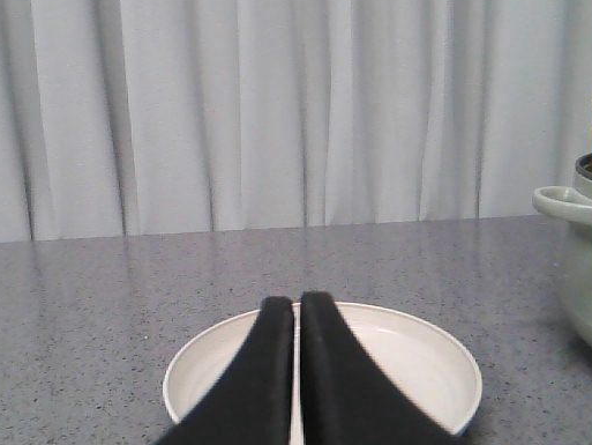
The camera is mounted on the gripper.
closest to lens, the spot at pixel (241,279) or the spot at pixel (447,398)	the spot at pixel (447,398)
